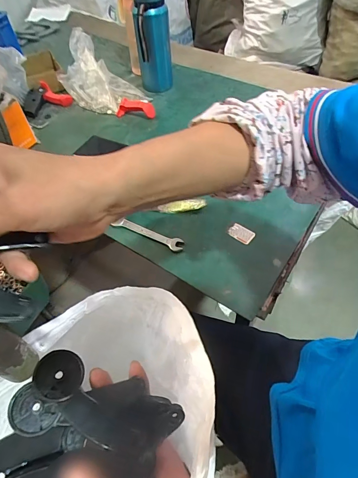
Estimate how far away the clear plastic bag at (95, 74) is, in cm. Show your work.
Opposite edges: (74, 27), (145, 102)
True size ≈ 22.6 cm
Size in pixels = √((145 - 74)² + (102 - 27)²) = 103 px
Focal length ≈ 330 px
Depth = focal length · true size / size in pixels = 330 · 22.6 / 103 = 72.4 cm
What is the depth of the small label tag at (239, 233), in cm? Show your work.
Opposite edges: (229, 227), (252, 240)
True size ≈ 4.3 cm
Size in pixels = √((252 - 229)² + (240 - 227)²) = 26 px
Depth = focal length · true size / size in pixels = 330 · 4.3 / 26 = 54.6 cm
